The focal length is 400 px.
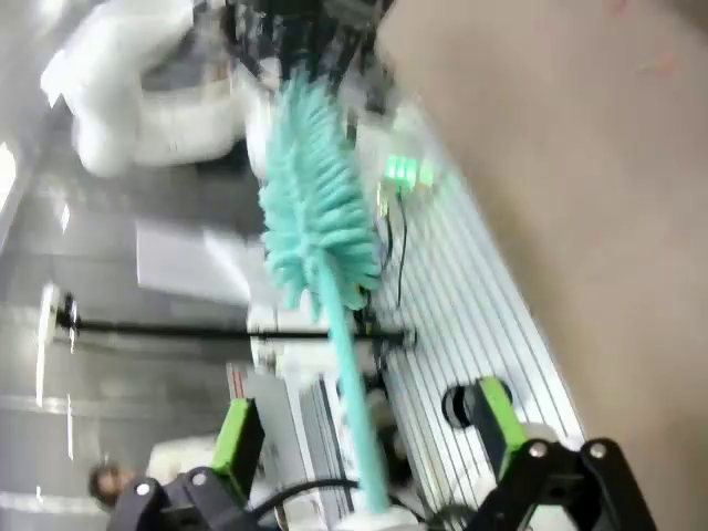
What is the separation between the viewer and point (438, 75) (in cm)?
65.5

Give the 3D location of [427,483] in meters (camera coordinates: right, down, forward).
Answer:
(0.160, 0.457, 0.775)

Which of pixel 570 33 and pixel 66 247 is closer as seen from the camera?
pixel 570 33

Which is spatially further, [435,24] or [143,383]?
[143,383]

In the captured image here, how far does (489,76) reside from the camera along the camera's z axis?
55.1cm

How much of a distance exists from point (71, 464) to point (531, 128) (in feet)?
8.828

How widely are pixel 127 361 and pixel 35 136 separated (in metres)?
2.722

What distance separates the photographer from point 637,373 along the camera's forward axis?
0.343 m

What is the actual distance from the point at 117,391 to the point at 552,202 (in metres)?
2.683

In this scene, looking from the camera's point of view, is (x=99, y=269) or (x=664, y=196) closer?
(x=664, y=196)

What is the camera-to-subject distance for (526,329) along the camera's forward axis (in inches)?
25.06

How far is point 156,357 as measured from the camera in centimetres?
253.1

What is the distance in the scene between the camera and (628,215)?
368 millimetres

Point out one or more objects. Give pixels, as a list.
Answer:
- duster (316, 209)

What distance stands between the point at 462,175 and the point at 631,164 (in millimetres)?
276

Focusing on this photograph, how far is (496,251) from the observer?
0.705 metres

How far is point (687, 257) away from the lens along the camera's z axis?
1.001ft

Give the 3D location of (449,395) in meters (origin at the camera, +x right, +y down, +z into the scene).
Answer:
(0.162, 0.206, 0.639)
